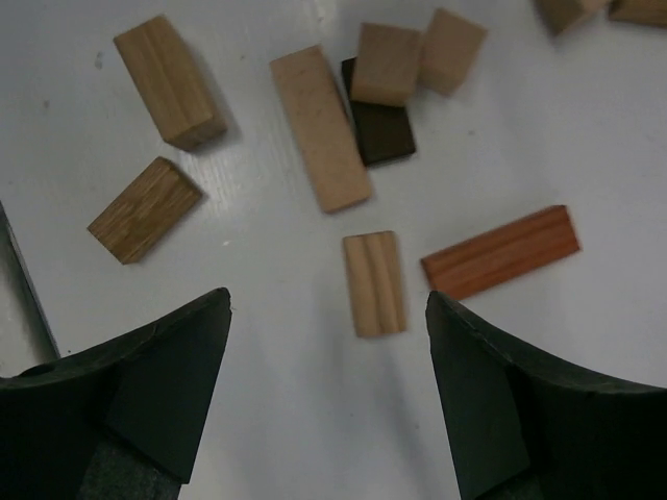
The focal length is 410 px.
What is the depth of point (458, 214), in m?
0.249
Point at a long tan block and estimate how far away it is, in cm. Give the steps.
Pixel: (163, 70)
Opposite edges: (143, 98), (198, 71)
Apparent size = sqrt((198 - 143)^2 + (98 - 71)^2) = 61 px
Actual size: about 3.2 cm
Depth = focal length * actual size / apparent size = 410 * 3.2 / 61 = 21.5 cm
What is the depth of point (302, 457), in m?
0.258
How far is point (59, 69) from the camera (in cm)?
23.7
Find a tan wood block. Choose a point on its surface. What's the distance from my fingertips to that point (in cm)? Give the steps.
Where the fingertips would meet: at (327, 298), depth: about 14.9 cm
Tan wood block: at (161, 195), depth: about 23.0 cm
Forward = object depth - fingertip depth = 23.0 - 14.9 = 8.1 cm
Right of the fingertips: about -9.7 cm
Down from the fingertips: about -4.8 cm
Distance = sqrt(forward^2 + right^2 + down^2) = sqrt(8.1^2 + (-9.7)^2 + (-4.8)^2) = 13.5 cm
